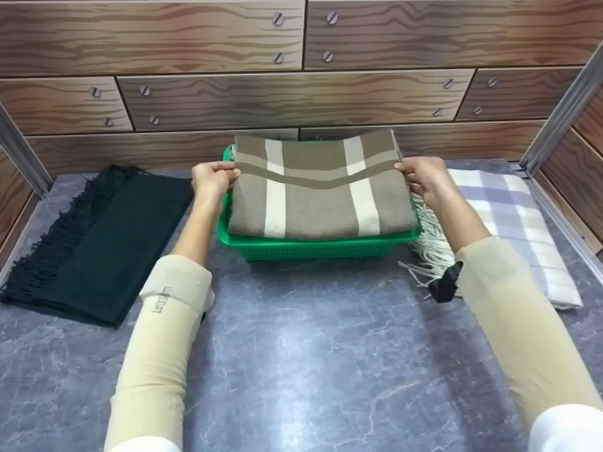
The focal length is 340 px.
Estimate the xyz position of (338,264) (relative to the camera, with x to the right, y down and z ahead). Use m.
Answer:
(0.069, 0.074, 0.654)

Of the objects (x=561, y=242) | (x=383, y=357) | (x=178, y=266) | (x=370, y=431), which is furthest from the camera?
(x=561, y=242)

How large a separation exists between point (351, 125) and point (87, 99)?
0.55m

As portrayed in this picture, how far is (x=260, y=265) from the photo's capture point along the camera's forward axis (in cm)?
64.7

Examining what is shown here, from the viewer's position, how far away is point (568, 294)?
23.61 inches

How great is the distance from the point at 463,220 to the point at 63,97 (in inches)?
29.06

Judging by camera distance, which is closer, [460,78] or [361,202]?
[361,202]

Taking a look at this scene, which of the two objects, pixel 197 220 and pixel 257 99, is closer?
pixel 197 220

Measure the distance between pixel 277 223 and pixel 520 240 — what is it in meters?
0.48

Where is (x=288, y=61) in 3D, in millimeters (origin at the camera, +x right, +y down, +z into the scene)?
(-25, -309, 635)

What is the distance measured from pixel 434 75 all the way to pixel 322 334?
55.1 centimetres

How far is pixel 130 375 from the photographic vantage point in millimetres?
314

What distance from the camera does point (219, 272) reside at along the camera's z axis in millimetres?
629

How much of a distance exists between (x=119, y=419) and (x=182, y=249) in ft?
0.60

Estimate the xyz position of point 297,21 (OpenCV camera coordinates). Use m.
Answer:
(-0.007, -0.355, 0.585)

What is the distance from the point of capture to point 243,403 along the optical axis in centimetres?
49.7

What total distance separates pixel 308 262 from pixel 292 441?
29.2 centimetres

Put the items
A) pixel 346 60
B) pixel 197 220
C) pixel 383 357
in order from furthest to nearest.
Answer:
1. pixel 346 60
2. pixel 383 357
3. pixel 197 220

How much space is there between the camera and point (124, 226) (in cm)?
66.2

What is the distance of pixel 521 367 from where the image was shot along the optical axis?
1.198 feet

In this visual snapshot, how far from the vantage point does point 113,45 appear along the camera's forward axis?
22.57 inches

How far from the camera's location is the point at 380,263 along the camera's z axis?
661 millimetres
